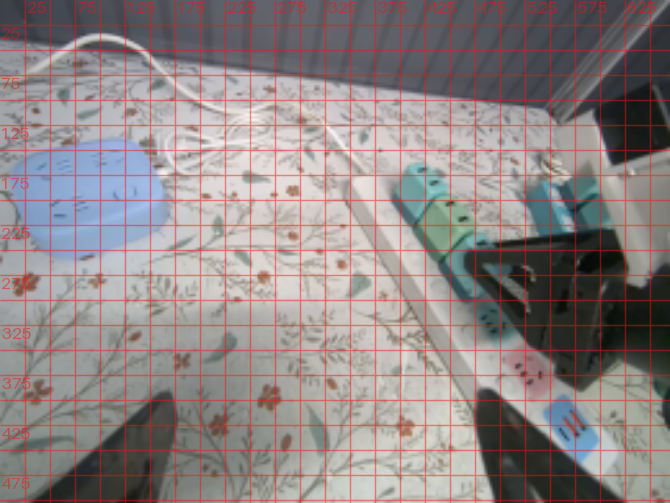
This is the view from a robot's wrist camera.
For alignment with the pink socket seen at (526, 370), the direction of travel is right.
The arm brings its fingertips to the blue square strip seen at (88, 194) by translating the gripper 7.4 inches left, 0.2 inches up and 6.8 inches forward.
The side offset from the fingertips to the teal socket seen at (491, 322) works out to 5.9 inches right.
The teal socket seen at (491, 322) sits 10.5 inches from the camera.
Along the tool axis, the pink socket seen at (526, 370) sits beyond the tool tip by 4.4 inches.
